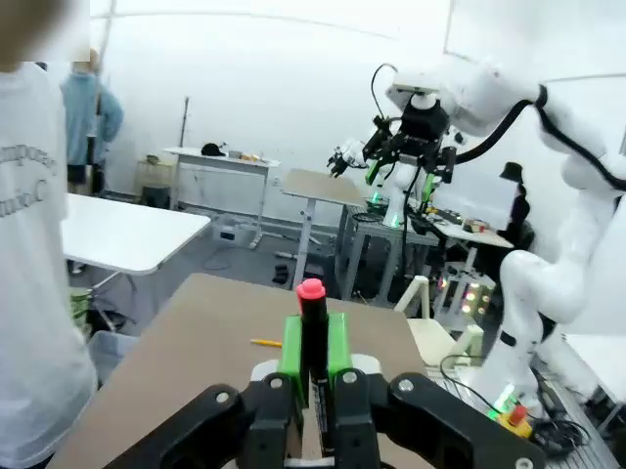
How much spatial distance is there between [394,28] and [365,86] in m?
0.88

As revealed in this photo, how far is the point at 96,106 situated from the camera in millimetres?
1541

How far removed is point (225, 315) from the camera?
2.574 feet

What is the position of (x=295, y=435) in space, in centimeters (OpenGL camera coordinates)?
(-0.6, -5.9, -9.7)

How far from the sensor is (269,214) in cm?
451.1

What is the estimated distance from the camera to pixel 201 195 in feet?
14.40

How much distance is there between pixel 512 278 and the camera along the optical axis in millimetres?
773

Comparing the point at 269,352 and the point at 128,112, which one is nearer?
the point at 269,352

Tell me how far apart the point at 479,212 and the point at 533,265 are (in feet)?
6.39

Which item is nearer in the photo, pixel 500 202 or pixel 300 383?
pixel 300 383

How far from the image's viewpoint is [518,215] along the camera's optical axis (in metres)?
3.05

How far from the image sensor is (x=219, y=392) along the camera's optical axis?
4.00 inches

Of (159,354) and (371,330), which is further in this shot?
(371,330)

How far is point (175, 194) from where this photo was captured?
3931mm

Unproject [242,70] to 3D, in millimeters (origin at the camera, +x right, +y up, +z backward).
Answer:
(-902, 2102, -3943)

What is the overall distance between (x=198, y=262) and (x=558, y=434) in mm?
3013

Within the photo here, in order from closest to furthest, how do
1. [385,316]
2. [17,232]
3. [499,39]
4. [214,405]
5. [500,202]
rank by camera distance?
[214,405] → [17,232] → [385,316] → [500,202] → [499,39]

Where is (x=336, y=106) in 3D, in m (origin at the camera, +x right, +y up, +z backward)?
(0.258, 1.648, -4.107)

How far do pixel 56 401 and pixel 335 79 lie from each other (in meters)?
4.27

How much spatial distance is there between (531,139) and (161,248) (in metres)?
4.14

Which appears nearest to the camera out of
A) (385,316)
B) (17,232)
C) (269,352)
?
(17,232)

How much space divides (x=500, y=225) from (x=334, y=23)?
10.244 ft

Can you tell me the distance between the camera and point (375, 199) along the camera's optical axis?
299.0 cm
